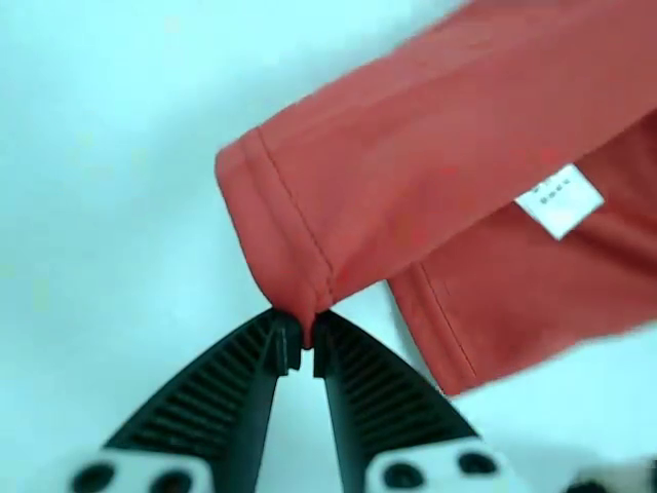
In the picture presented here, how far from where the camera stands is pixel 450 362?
0.227 metres

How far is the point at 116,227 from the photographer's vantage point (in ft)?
0.800

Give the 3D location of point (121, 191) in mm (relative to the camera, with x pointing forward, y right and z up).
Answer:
(238, -105, 28)

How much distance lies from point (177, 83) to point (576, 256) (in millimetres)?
204

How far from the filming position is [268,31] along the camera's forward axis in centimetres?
20.7

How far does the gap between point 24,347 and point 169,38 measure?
198 millimetres

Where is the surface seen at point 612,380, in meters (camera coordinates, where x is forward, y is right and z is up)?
(0.235, 0.144, -0.067)

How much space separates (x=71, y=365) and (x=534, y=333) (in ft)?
0.839

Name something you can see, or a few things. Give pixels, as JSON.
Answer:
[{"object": "red shirt", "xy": [431, 196]}]

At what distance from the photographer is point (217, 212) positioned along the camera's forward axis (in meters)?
0.234

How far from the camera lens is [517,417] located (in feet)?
0.811

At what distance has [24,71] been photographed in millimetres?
227

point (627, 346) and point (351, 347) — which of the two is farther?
point (627, 346)

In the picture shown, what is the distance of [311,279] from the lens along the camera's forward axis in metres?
0.134

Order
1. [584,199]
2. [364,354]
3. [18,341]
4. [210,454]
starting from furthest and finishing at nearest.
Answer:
[18,341], [584,199], [364,354], [210,454]

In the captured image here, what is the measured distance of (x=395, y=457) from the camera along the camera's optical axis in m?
0.076

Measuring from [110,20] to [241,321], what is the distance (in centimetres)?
15.9

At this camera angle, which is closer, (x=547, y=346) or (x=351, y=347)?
(x=351, y=347)
